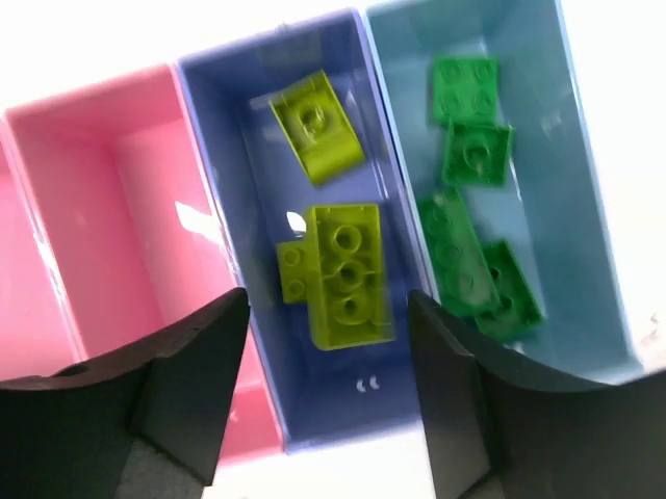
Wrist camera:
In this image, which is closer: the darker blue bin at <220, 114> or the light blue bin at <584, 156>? The light blue bin.
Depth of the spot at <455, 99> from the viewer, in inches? 8.0 in.
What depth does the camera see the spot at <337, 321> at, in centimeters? 19.4 cm.
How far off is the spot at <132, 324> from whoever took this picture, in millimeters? 209 mm.
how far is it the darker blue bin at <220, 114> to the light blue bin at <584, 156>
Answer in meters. 0.157 m.
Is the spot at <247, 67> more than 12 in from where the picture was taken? Nope.
